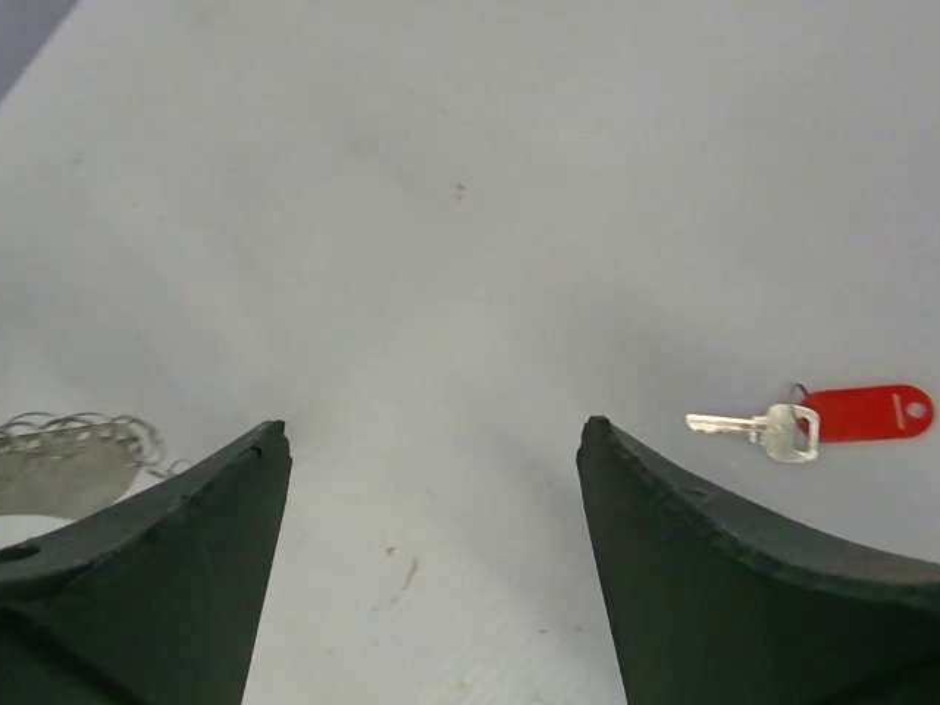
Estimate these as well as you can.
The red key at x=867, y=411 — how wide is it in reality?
~0.021 metres
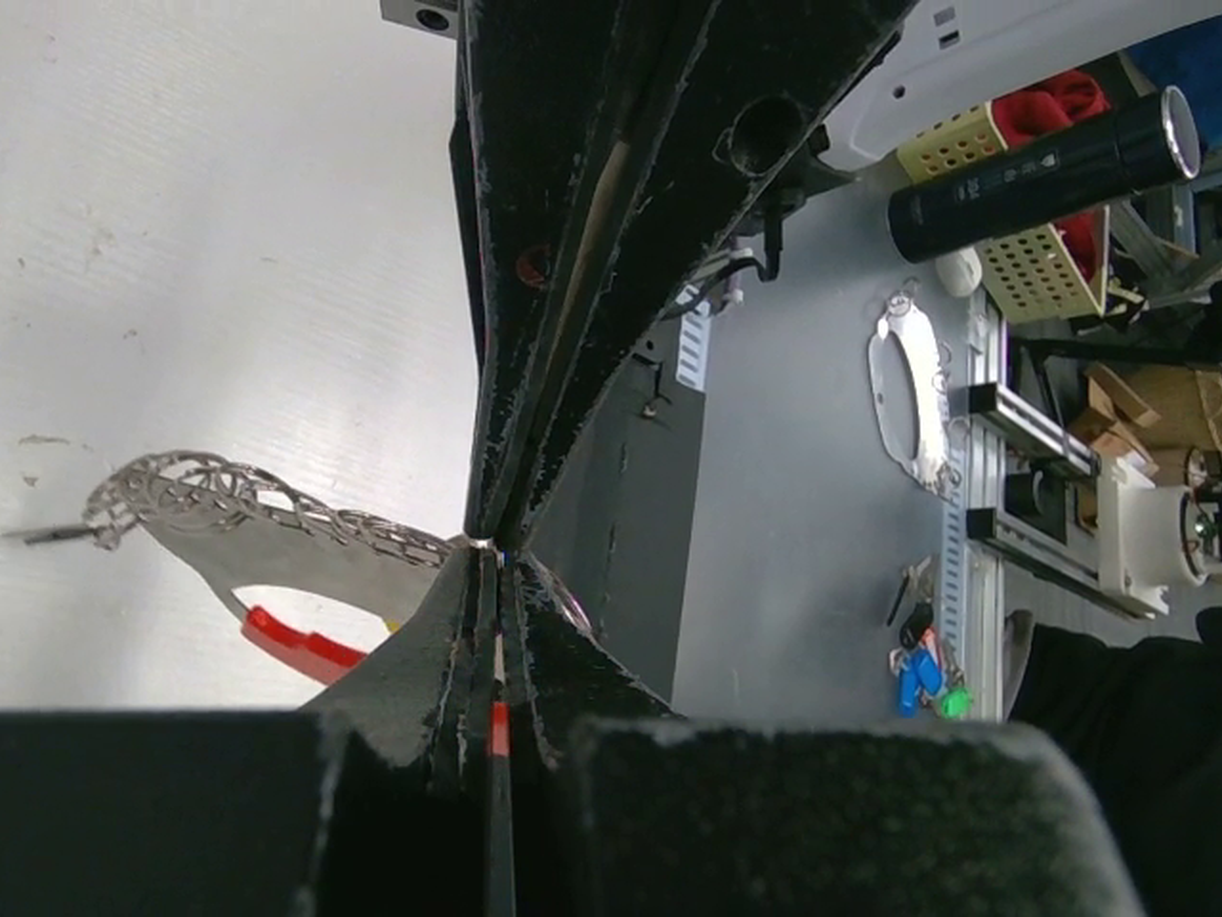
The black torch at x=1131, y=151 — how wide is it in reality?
~0.063 metres
